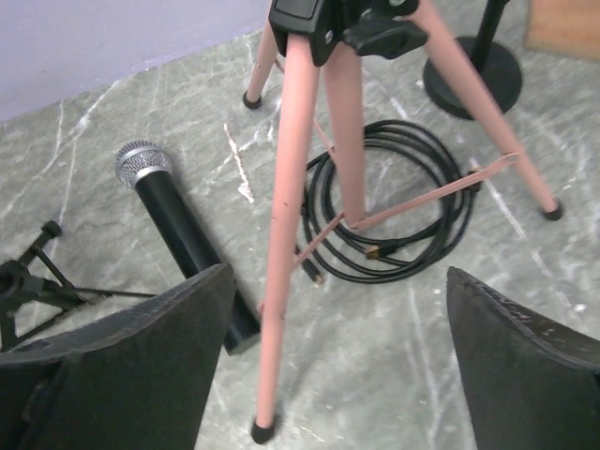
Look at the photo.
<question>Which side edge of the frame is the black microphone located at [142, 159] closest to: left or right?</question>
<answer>Left</answer>
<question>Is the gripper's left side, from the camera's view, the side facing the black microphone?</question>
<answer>Yes</answer>
